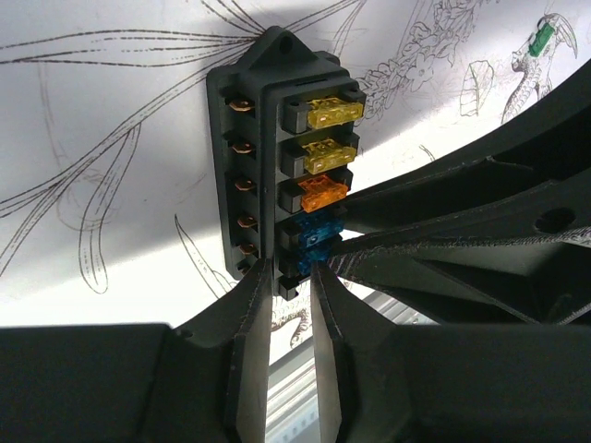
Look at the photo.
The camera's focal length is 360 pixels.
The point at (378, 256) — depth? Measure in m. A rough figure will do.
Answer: about 0.14 m
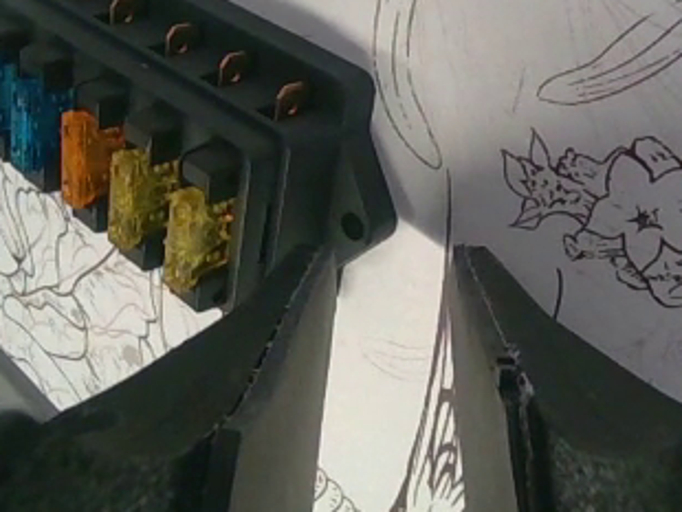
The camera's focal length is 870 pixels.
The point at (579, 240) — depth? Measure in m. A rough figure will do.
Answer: about 0.14 m
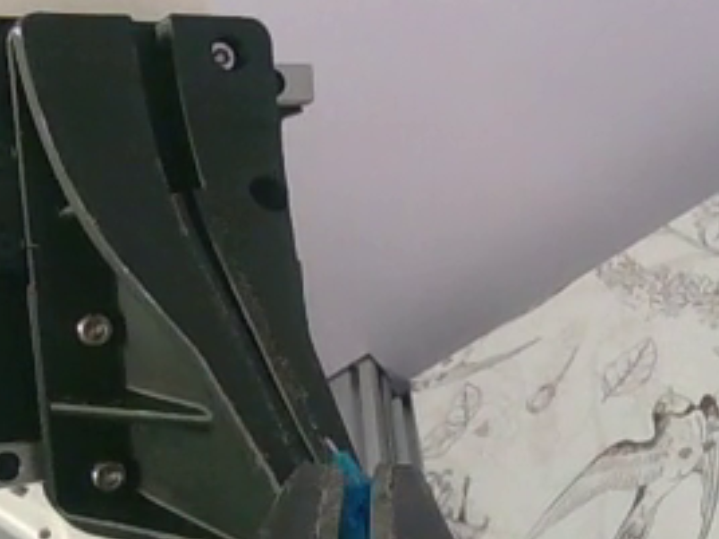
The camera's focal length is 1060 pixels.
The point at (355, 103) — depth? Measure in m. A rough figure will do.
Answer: about 0.71 m
